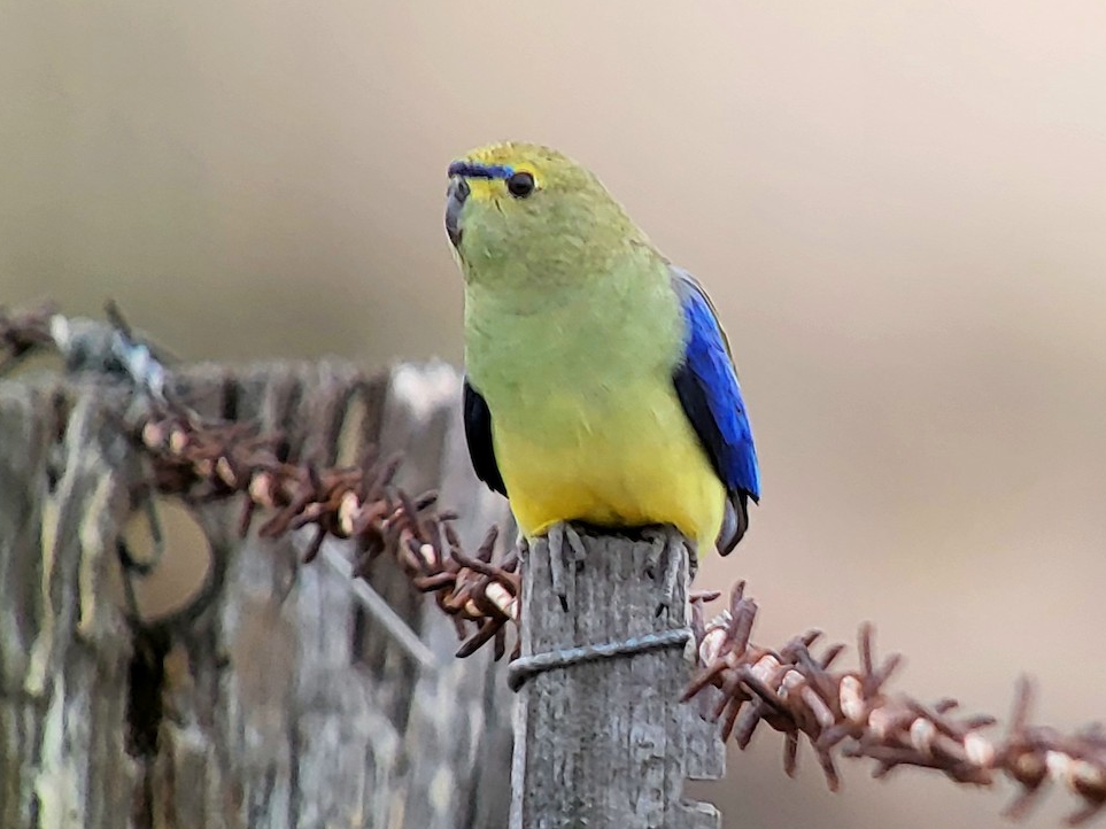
For the parrot versus the wooden fence post near (x=606, y=820), the deeper object is the parrot.
The span of the parrot from edge to edge is 81 mm.
